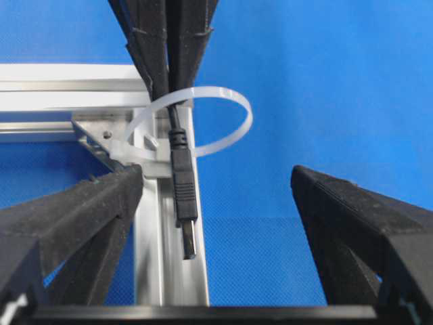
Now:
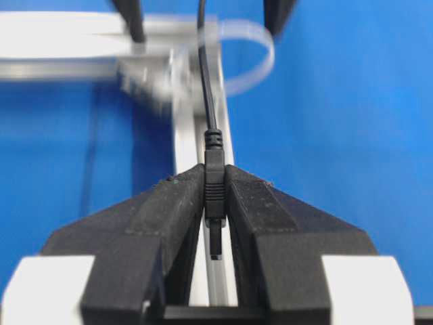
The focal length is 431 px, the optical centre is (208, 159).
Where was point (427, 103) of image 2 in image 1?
[427, 156]
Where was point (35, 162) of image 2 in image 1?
out of view
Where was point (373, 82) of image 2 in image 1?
[366, 133]
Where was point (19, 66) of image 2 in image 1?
out of view
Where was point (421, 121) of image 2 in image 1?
[422, 178]
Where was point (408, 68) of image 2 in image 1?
[405, 116]
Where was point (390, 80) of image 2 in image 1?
[386, 130]
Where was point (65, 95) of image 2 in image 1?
[14, 155]
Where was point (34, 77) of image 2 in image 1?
out of view
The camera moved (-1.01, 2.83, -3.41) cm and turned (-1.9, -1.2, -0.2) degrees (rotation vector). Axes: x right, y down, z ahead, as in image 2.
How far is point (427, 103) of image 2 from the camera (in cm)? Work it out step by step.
Match in image 1: (427, 156)
Lens distortion: small
With the camera's turn undone = (427, 156) rotated by (1.9, 1.2, 0.2) degrees = (439, 142)
Disparity in y = 142 − 103 = 39 px
Pixels from centre = 142 − 159 = -17 px
Depth = (focal length × move down − pixels from centre × move ahead) / disparity = (431 × 2.83 − (-17) × (-3.41)) / 39 = (1219.73 − 57.97) / 39 = 1161.76 / 39 = 29.8 cm
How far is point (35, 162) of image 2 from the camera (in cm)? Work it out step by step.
Match in image 1: out of view, so can't triangulate
Depth ≈ 23.5 cm
